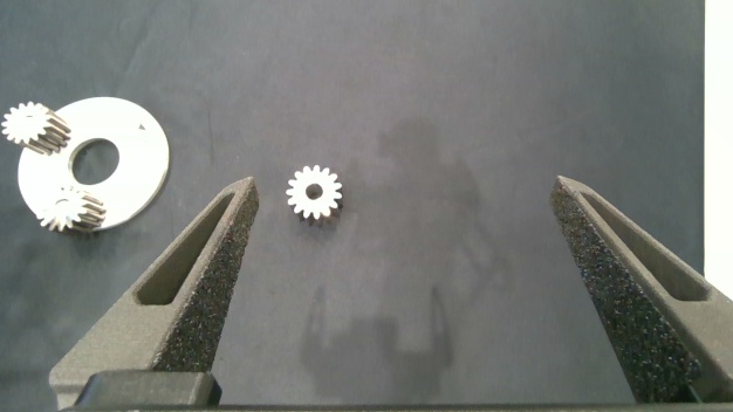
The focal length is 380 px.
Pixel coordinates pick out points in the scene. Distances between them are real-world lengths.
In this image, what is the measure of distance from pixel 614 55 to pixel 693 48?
3.72 inches

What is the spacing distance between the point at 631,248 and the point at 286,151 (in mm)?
333

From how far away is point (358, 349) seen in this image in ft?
1.107

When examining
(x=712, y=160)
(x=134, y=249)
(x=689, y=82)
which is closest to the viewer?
(x=134, y=249)

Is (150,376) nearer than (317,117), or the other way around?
(150,376)

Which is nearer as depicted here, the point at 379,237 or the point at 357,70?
the point at 379,237

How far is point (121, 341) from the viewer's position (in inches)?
2.74

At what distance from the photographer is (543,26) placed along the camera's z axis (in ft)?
1.419

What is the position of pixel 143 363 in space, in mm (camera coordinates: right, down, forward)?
(-39, 27, 66)

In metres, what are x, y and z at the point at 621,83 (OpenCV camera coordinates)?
(0.281, -0.135, 0.415)

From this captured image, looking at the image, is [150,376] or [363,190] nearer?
[150,376]

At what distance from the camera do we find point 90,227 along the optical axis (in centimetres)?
35.0

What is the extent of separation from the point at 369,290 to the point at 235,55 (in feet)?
0.953

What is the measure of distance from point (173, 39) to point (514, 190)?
15.81 inches

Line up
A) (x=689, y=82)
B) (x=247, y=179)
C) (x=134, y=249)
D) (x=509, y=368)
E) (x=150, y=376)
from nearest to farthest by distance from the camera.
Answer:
(x=150, y=376), (x=247, y=179), (x=509, y=368), (x=134, y=249), (x=689, y=82)

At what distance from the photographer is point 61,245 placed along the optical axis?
14.08 inches

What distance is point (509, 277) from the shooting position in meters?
0.356

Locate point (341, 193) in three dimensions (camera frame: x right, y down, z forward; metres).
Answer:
(-0.025, -0.012, 0.374)

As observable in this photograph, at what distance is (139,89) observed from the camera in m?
0.403

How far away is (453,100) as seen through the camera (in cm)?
40.5

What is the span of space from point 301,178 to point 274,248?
0.238 ft

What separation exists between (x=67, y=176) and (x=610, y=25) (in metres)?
0.604

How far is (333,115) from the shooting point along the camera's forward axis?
39.8cm
